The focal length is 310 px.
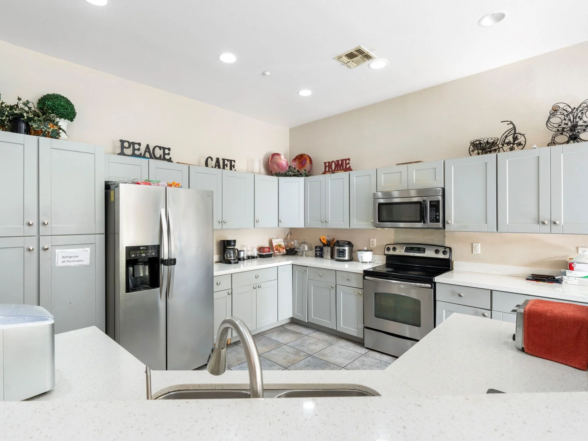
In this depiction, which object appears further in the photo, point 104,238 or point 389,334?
point 389,334

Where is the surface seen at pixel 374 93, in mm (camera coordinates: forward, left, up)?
(3700, -939, 1486)

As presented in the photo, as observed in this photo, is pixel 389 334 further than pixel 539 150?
Yes

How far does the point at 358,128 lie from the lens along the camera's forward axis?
424cm

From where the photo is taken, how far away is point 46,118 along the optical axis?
2485 millimetres

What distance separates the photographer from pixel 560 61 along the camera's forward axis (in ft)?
9.38

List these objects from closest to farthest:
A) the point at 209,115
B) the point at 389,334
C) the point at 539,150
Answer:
the point at 539,150 → the point at 389,334 → the point at 209,115

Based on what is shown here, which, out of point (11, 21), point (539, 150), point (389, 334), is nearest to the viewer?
point (11, 21)

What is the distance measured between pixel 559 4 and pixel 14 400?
361 centimetres

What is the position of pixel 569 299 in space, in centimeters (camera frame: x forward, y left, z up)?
(233, -198, -57)

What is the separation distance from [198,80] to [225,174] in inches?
41.1

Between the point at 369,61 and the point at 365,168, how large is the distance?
1.48m

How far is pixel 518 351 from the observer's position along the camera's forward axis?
1.44 meters

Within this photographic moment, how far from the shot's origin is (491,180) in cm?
291

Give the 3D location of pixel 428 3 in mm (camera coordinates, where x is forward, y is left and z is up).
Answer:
(2158, -908, 1469)

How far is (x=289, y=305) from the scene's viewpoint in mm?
4157

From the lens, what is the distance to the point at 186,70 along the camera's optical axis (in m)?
3.05

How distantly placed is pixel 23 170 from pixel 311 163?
3446mm

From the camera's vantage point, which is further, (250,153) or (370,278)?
(250,153)

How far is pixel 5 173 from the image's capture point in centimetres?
212

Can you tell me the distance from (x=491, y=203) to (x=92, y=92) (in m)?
3.92

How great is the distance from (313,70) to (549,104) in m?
2.16

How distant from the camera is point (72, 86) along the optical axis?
286 centimetres
